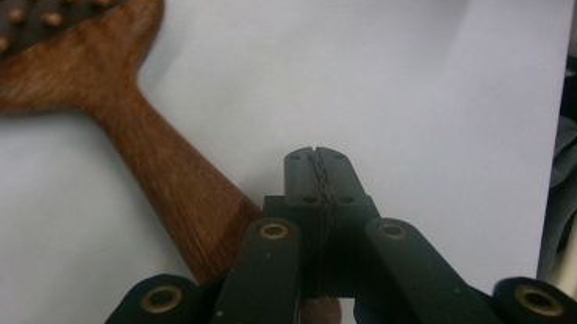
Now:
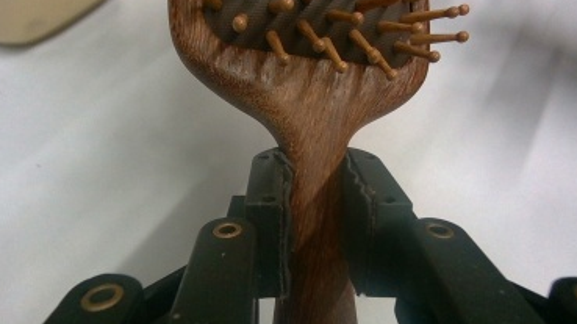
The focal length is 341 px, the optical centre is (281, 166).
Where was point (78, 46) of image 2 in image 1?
out of view
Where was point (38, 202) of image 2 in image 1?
out of view
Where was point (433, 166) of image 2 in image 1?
[326, 56]
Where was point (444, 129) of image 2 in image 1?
[343, 8]
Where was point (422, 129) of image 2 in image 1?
[311, 11]
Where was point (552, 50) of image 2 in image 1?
out of view
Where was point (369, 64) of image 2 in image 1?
moved
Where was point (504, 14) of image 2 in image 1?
out of view
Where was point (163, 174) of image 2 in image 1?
out of view
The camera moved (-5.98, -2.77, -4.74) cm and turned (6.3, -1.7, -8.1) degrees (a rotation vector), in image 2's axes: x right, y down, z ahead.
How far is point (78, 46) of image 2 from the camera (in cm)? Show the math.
Same point in image 1: out of view, so can't triangulate
Depth by eye ~ 18.3 cm
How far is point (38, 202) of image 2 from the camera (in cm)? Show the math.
Same point in image 1: out of view, so can't triangulate
Depth by eye ~ 14.6 cm
